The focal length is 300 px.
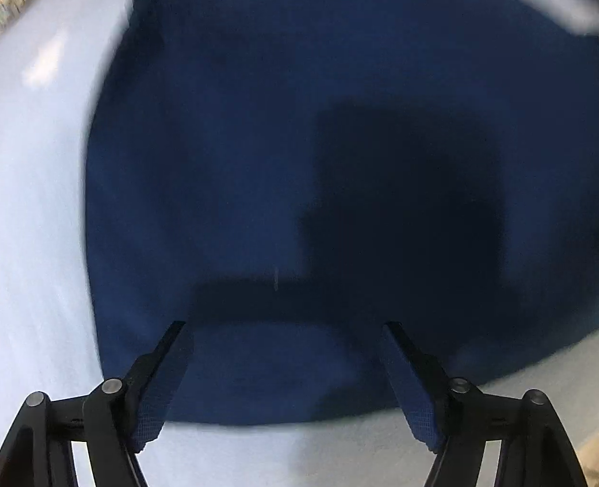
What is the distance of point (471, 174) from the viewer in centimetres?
12.7

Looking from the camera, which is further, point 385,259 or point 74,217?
point 74,217

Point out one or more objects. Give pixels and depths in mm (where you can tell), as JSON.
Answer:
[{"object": "folded navy garment", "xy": [335, 141], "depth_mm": 134}, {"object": "light blue bed sheet", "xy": [1, 213]}]

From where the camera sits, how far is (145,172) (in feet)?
0.451

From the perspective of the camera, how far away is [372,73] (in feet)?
0.445

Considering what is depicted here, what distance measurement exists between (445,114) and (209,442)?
0.747 ft

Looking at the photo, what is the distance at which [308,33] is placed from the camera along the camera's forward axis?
14.0 centimetres

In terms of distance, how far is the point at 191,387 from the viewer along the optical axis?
138 mm

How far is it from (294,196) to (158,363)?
90 millimetres

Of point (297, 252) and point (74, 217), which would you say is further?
point (74, 217)

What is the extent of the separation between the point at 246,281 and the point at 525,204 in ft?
0.486

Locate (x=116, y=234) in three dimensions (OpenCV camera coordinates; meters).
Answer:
(-0.099, -0.005, 0.140)

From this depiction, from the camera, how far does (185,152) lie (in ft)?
0.449

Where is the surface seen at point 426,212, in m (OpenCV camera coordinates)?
(0.059, -0.015, 0.130)

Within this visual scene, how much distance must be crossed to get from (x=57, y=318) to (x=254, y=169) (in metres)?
0.176

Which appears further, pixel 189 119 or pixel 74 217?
pixel 74 217

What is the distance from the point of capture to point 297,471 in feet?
0.464

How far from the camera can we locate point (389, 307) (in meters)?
0.130
